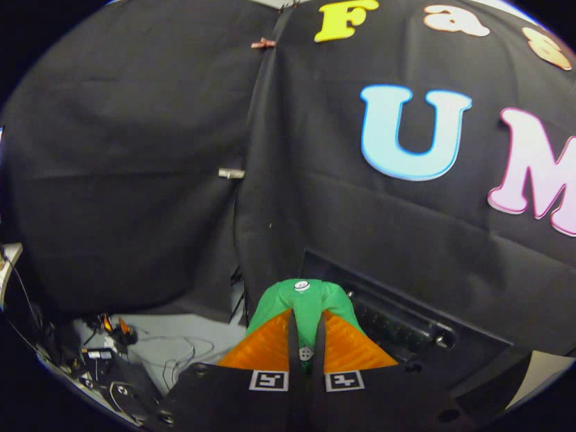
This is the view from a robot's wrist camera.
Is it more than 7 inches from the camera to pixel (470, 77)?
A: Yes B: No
A
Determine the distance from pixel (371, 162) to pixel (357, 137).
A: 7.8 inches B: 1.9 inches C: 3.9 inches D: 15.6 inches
C
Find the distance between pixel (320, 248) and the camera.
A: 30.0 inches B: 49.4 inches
A
